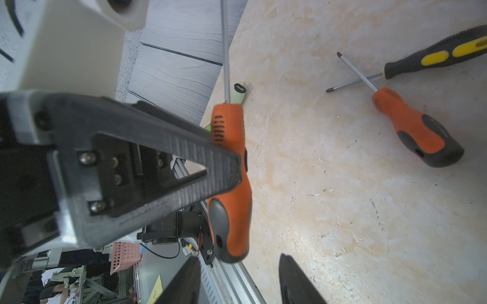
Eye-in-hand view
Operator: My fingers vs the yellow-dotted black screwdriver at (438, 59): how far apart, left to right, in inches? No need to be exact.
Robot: Lining my fingers up with the yellow-dotted black screwdriver at (438, 59) takes a sideways move of 8 in to the right.
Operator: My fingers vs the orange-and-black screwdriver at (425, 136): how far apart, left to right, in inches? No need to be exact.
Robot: Lining my fingers up with the orange-and-black screwdriver at (425, 136) takes a sideways move of 7 in to the right.
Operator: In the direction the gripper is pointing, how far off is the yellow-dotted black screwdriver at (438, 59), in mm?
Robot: In the gripper's forward direction, the gap from the tips to the yellow-dotted black screwdriver at (438, 59) measures 139 mm.
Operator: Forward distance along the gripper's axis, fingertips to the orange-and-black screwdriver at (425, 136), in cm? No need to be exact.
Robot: Ignoring sideways offset, the orange-and-black screwdriver at (425, 136) is ahead of the fingertips along the gripper's axis by 10 cm.
